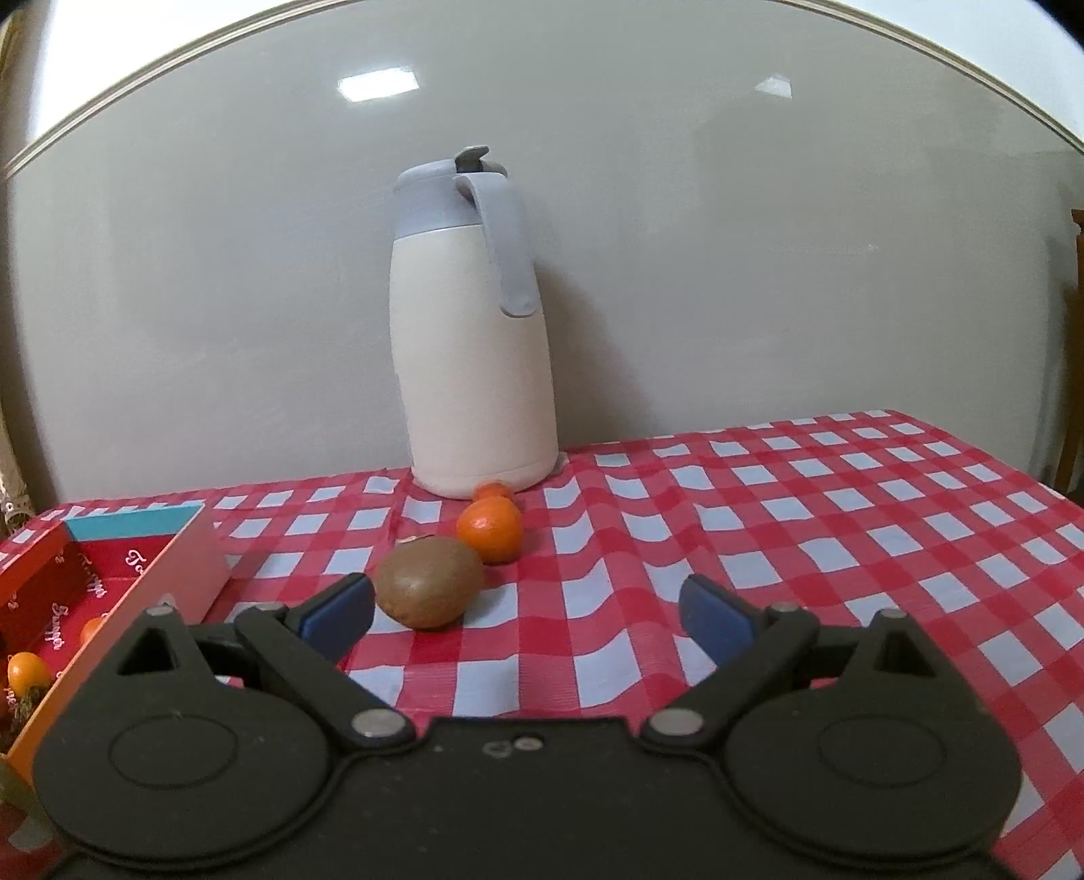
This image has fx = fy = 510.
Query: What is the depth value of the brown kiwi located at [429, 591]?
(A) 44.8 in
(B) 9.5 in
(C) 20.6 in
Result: (B)
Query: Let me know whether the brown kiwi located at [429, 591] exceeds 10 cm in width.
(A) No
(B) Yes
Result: (A)
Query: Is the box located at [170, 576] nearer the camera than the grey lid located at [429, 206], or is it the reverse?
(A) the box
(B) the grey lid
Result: (A)
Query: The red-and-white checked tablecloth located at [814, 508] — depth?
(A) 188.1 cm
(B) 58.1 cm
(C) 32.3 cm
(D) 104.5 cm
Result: (C)
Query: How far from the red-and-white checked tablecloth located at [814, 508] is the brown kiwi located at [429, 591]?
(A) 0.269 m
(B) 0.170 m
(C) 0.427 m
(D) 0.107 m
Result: (A)
